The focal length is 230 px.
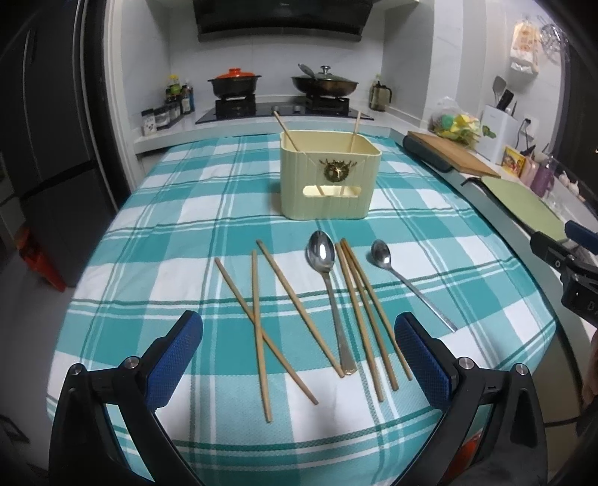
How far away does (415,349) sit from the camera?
0.084 m

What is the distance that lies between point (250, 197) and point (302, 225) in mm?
133

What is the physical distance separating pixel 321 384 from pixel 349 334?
6.7 centimetres

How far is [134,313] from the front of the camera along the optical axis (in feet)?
0.786

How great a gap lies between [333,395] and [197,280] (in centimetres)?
22.0

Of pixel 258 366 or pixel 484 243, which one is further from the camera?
pixel 484 243

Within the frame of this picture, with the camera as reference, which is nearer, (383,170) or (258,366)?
(258,366)

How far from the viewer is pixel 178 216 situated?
15.45 inches

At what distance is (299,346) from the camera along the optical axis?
22.9 centimetres

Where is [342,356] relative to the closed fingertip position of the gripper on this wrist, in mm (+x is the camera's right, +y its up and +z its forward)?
(48, -79, 89)

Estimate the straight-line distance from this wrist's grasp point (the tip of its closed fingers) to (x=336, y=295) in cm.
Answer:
15.8

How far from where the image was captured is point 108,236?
1.141 feet

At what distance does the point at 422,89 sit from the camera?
773 millimetres

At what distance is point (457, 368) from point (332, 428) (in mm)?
160

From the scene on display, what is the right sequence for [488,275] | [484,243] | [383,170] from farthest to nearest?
[383,170]
[484,243]
[488,275]

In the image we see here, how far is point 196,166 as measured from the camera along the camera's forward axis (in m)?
0.566

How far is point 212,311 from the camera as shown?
0.256m

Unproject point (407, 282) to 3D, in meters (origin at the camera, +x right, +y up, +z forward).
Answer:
(0.154, -0.048, 0.295)

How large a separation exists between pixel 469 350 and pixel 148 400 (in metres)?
0.320

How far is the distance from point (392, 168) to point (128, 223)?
67.1 cm

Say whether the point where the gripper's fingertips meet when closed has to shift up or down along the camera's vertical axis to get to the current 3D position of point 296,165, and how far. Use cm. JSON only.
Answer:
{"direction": "up", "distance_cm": 15.4}

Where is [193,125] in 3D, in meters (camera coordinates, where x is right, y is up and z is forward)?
(-0.409, 0.482, 0.752)

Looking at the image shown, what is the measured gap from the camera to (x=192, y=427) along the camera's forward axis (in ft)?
0.500

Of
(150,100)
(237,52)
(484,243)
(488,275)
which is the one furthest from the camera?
(237,52)

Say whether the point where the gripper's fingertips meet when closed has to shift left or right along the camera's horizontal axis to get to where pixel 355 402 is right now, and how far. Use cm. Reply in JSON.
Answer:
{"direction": "right", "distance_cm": 5.6}

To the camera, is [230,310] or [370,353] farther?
[230,310]

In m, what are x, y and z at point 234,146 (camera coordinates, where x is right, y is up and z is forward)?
(-0.198, 0.321, 0.669)
